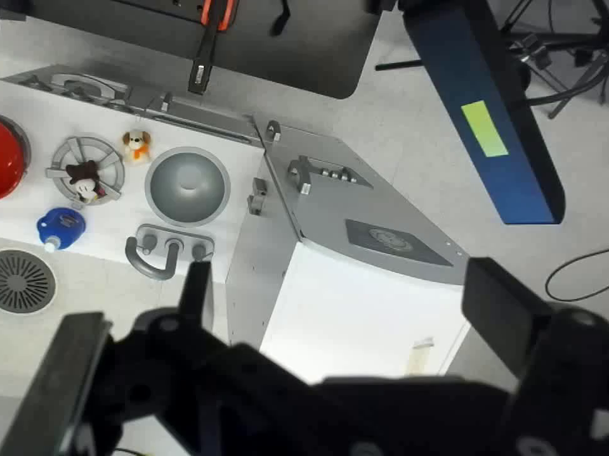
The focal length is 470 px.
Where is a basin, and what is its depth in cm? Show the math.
Location: (187, 186)
Opposite edges: (146, 186), (227, 186)
Span in pixels = 227 - 146 = 81 px
Real span ~ 15.4 cm
Depth = focal length * real span / span in pixels = 470 * 15.4 / 81 = 89.4 cm
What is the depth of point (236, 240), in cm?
94.6
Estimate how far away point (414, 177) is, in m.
1.382
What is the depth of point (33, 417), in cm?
8.4
